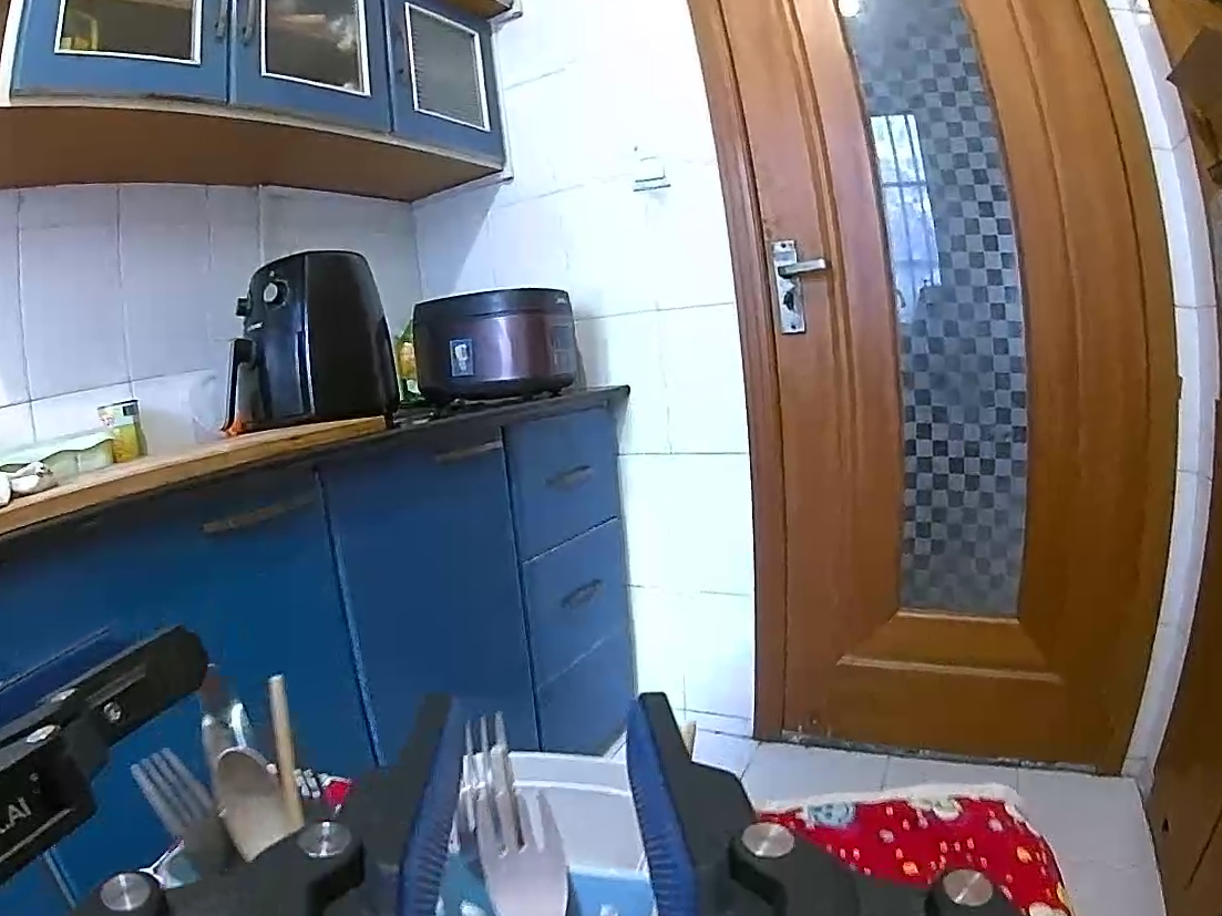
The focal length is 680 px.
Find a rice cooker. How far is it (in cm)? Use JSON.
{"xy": [499, 342], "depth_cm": 119.6}
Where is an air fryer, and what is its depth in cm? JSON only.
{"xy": [316, 337], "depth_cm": 96.6}
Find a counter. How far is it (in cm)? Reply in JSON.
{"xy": [269, 455], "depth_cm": 71.1}
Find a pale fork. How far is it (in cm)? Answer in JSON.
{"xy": [523, 867], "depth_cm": 19.8}
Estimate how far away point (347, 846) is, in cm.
7.6
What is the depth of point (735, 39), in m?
1.04
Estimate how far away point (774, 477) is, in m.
1.28
